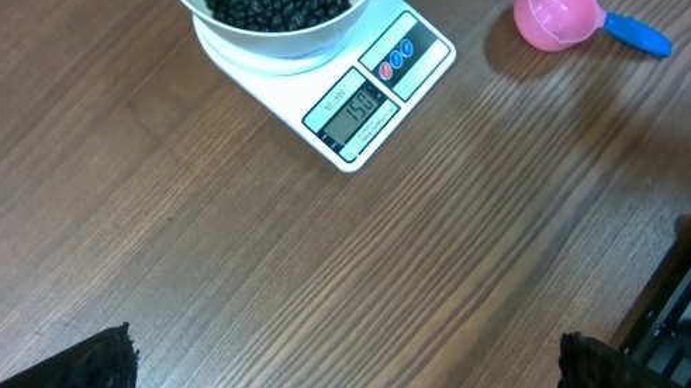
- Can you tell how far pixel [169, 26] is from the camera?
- 416 mm
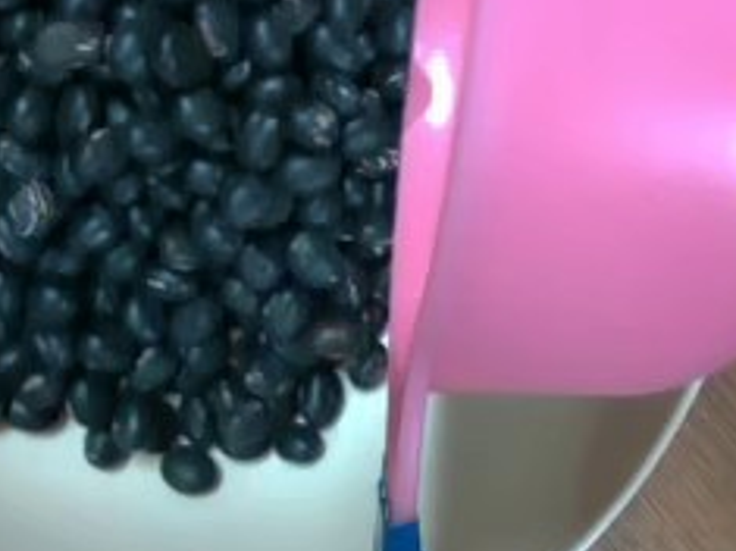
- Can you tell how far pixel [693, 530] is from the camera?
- 280 mm
